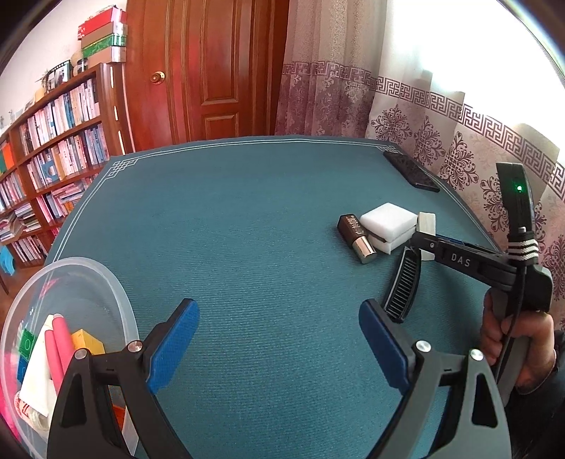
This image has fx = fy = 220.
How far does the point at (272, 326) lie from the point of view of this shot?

6.4in

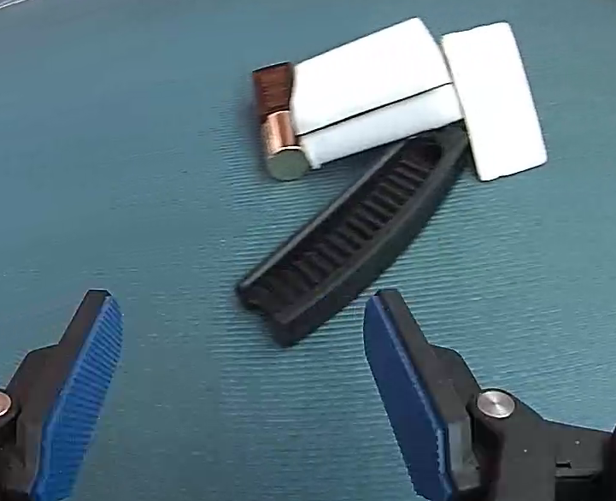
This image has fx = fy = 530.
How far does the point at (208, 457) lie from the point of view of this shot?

5.8in

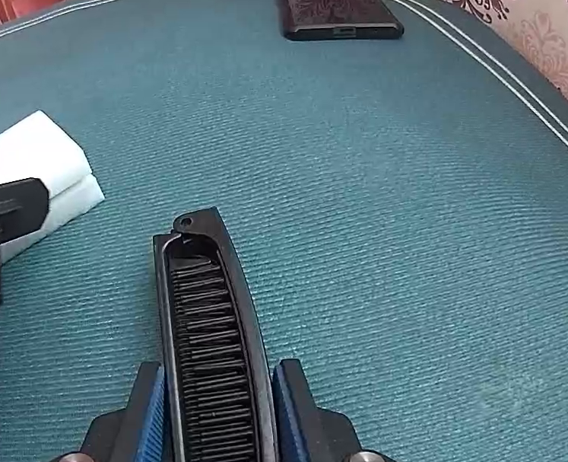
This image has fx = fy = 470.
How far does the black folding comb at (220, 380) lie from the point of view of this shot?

4.4in

